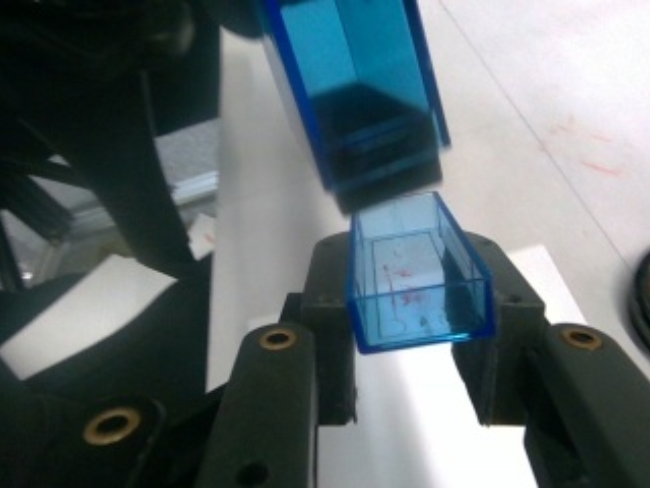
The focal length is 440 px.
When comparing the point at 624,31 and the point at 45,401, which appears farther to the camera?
the point at 624,31

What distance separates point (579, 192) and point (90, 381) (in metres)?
0.272

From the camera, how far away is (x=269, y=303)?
0.745 feet

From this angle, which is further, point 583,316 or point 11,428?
point 11,428

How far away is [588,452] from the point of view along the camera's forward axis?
51 millimetres

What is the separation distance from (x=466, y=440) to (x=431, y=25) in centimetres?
31.2

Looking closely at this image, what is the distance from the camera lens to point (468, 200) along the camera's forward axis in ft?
0.759

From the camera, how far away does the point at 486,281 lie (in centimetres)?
7.4

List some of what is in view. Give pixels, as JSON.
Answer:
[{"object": "clear blue cap", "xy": [421, 275]}]

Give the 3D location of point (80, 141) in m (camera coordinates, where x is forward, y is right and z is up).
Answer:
(0.380, -0.200, 0.085)

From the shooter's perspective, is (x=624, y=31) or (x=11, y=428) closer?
(x=11, y=428)

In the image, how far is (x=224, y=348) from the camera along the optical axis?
219mm

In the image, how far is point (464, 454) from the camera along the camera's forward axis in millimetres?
160

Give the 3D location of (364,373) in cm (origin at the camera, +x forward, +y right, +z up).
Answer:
(19.0, 1.7, -5.6)

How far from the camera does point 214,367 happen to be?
0.214m

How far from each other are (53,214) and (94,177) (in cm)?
111.8

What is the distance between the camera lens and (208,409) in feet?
0.224

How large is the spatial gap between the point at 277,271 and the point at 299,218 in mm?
36
